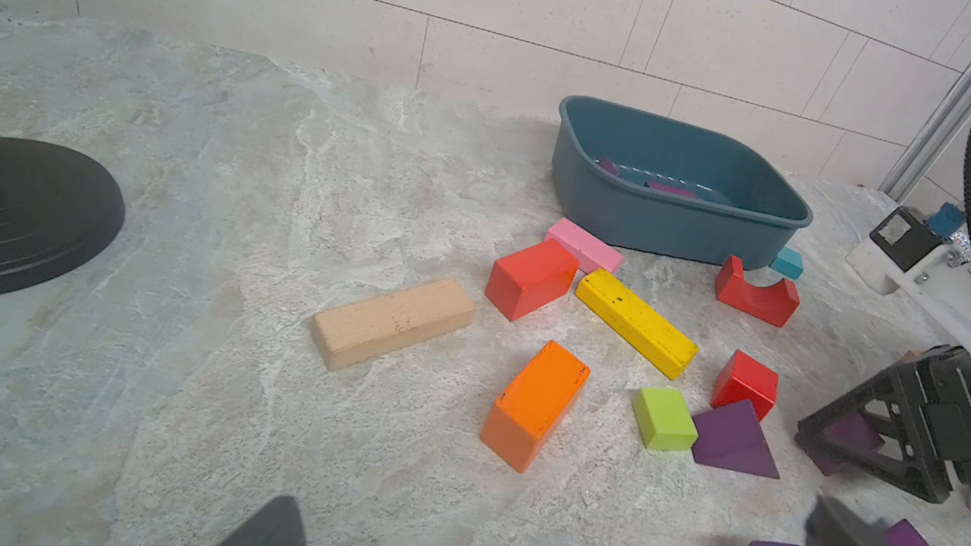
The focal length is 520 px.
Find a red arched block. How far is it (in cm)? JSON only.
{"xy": [771, 302], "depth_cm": 47.3}
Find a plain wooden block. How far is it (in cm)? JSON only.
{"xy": [369, 327], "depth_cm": 29.4}
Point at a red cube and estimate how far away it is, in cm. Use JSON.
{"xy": [745, 382], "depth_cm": 35.1}
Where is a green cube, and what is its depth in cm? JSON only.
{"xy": [663, 415], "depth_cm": 31.9}
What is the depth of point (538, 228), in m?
0.46
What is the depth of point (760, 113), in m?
0.82
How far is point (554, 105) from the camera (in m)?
0.70
